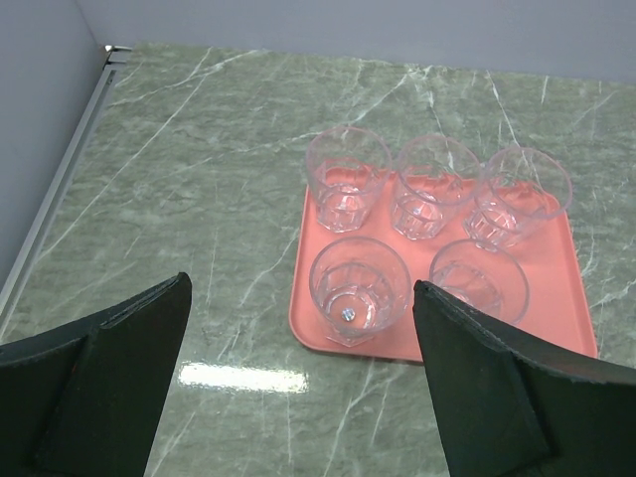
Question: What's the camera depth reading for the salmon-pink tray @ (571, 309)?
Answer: 16.0 inches

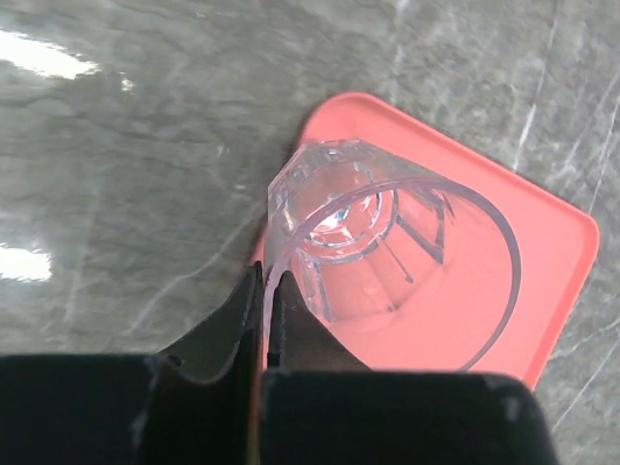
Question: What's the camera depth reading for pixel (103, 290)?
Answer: 9.8 inches

